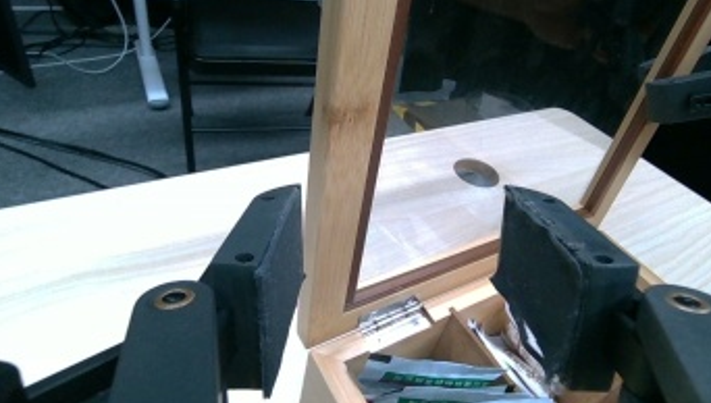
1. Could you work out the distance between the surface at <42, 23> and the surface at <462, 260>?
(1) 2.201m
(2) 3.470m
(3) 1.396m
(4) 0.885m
(1) 2.201m
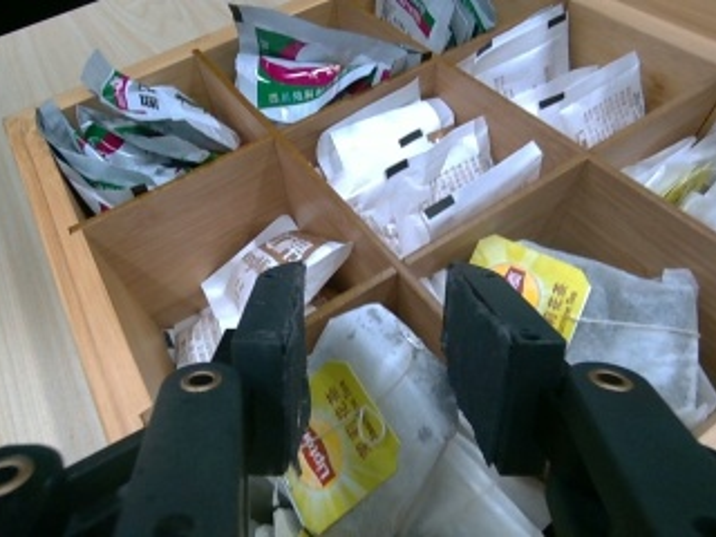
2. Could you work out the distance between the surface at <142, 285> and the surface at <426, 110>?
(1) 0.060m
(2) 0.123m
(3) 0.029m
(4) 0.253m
(2) 0.123m
